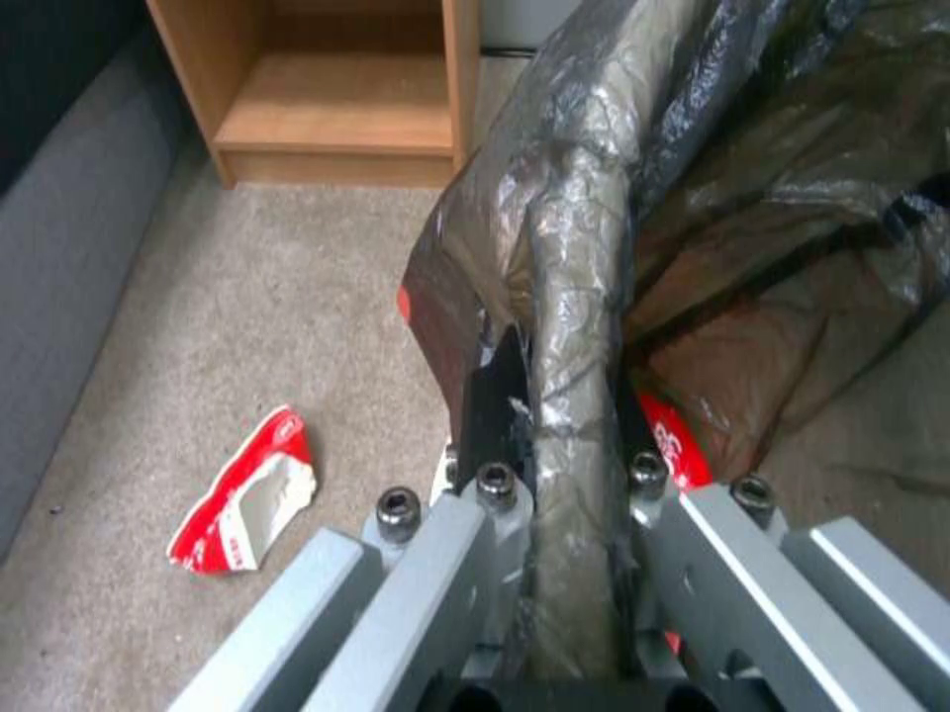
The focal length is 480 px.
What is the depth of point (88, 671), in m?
0.47
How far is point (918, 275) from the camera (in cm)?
20.5
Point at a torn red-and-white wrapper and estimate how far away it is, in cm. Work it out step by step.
Location: (265, 483)
Edges: (217, 474), (284, 526)
Apparent size = √((284 − 217)² + (526 − 474)²) = 85 px
Actual size ≈ 8.7 cm
Depth = focal length × actual size ÷ apparent size = 480 × 8.7 ÷ 85 = 49.1 cm
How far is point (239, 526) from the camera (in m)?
0.47
